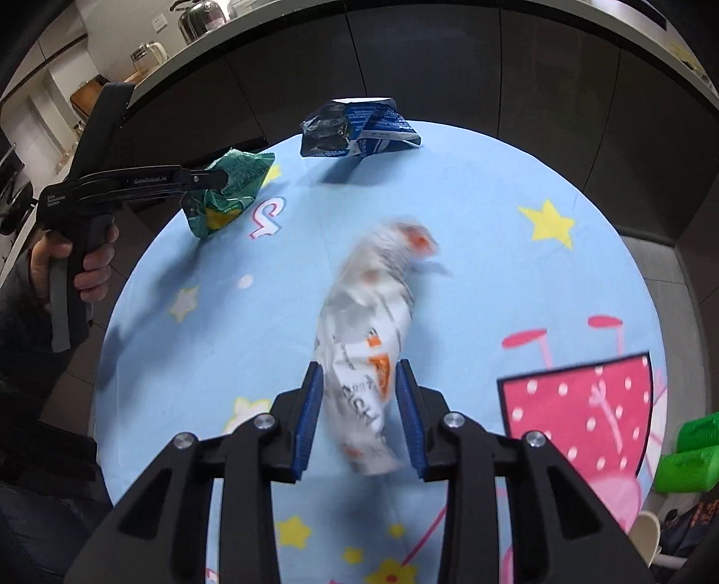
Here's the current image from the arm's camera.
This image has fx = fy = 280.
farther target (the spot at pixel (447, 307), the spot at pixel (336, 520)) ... The spot at pixel (447, 307)
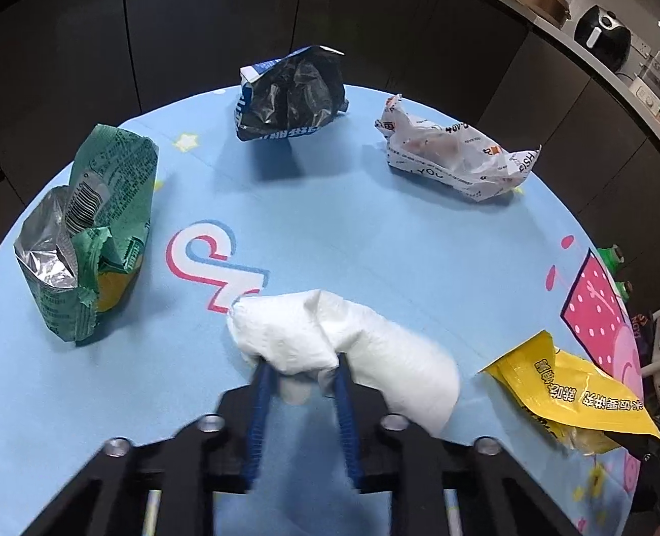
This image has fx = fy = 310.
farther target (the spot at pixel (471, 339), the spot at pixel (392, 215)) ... The spot at pixel (392, 215)
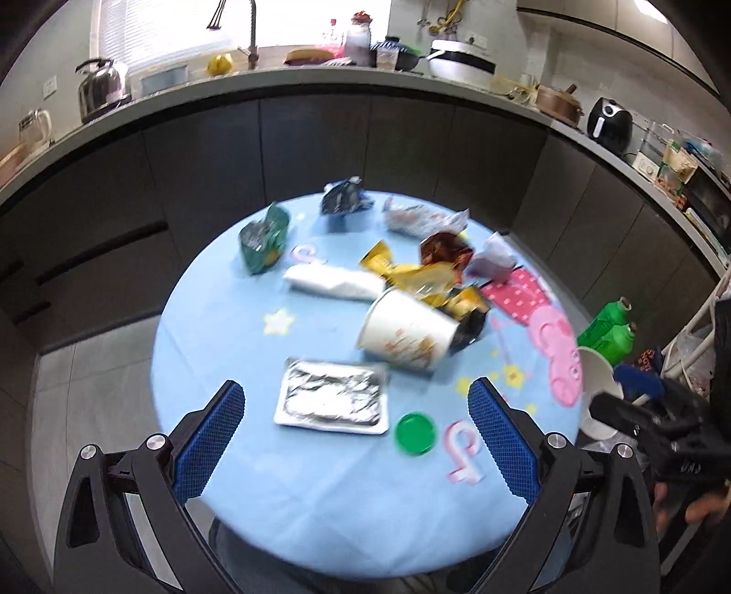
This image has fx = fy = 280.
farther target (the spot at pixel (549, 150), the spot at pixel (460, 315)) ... The spot at pixel (549, 150)
